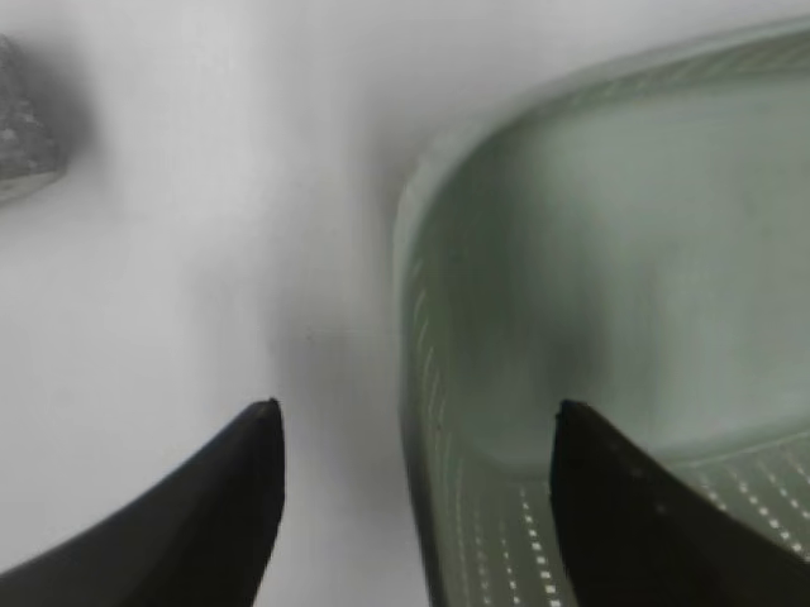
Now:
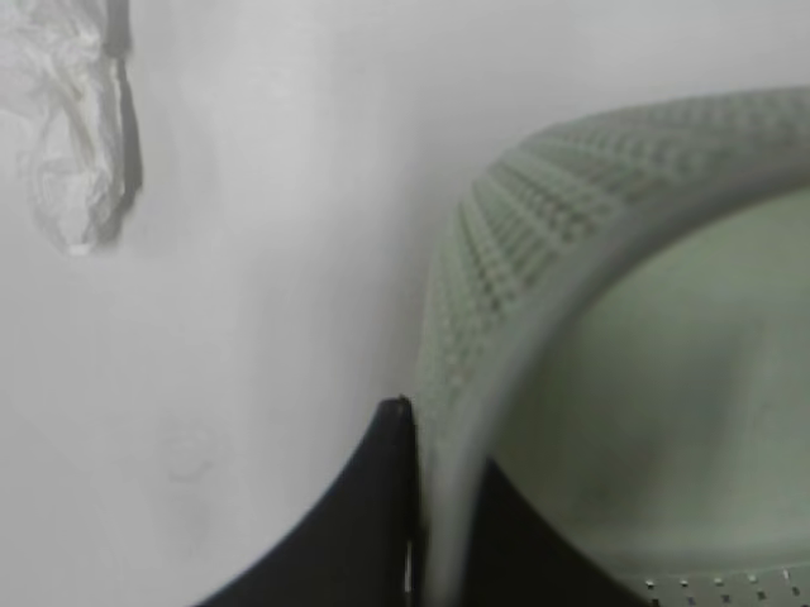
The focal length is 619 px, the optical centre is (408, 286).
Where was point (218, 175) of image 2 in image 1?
out of view
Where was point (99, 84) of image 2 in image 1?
out of view
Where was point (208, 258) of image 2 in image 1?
out of view
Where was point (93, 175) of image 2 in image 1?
out of view
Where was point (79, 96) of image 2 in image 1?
out of view
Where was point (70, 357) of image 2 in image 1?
out of view
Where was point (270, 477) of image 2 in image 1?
out of view
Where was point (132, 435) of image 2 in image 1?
out of view
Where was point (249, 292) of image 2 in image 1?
out of view
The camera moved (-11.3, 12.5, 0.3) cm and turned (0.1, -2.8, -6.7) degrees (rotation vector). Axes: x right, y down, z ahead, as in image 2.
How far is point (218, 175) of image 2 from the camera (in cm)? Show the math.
In image 1: out of view, so can't triangulate
Depth ~ 21.4 cm
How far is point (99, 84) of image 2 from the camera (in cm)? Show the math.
In image 1: out of view, so can't triangulate
Depth ~ 20.1 cm
